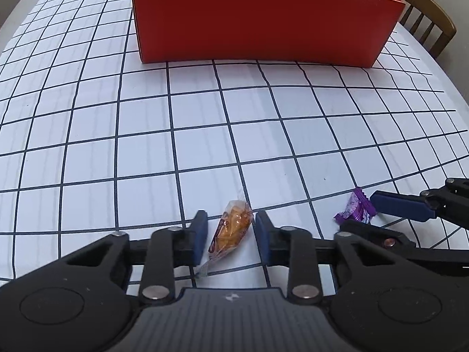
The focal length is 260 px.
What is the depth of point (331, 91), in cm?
25.3
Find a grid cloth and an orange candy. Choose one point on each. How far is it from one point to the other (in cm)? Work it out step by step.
Grid cloth: pixel (131, 133), depth ≈ 20.0 cm
Orange candy: pixel (232, 228), depth ≈ 15.0 cm
Difference in the image plane ≈ 10.4 cm
Depth difference = 20.0 - 15.0 = 5.0 cm
Distance = sqrt(difference in the image plane^2 + depth difference^2) = sqrt(10.4^2 + 5.0^2) = 11.5 cm
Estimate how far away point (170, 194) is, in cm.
17.8
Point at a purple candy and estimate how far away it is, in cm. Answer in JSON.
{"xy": [356, 206], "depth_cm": 18.2}
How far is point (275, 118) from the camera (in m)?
0.224
